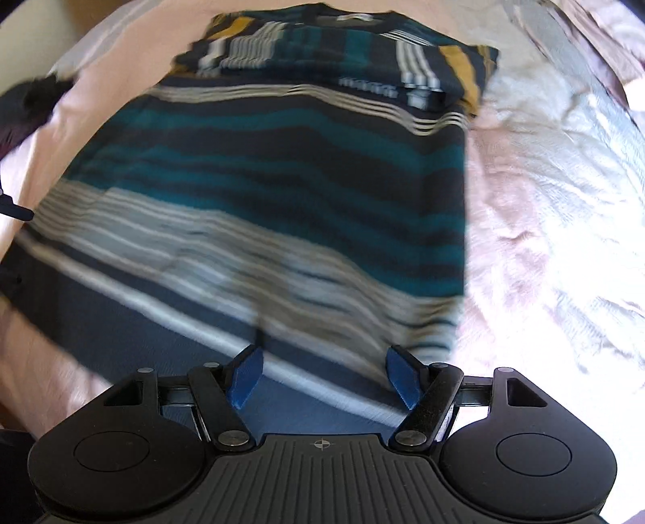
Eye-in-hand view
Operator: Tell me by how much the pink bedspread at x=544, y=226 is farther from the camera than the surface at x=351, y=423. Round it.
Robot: approx. 0.06 m
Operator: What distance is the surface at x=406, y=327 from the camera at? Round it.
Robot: approx. 0.18 m
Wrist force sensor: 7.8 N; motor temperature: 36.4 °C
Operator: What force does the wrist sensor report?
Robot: The wrist force sensor reports 7.8 N.
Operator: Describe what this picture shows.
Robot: A black two-fingered gripper with blue tips hovers over a dark striped shirt lying on a pale pink and silvery bedspread.
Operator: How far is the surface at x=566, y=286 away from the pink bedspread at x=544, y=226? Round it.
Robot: approx. 0.06 m
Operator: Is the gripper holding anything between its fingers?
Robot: No, it's empty.
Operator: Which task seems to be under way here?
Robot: Folding a shirt.
